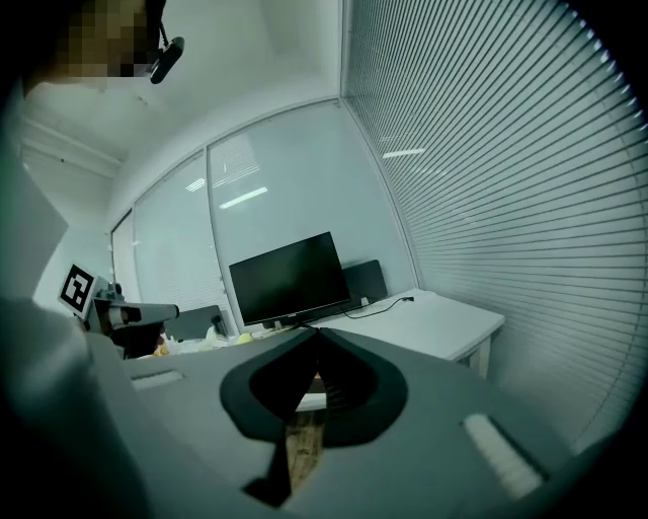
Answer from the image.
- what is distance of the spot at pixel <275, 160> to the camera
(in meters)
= 0.927
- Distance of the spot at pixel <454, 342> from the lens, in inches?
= 12.5
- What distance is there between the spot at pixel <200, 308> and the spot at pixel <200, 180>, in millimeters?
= 986
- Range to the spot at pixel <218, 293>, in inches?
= 36.4
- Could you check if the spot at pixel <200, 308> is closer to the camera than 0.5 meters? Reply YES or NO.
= NO
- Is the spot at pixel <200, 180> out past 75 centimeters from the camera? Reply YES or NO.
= YES
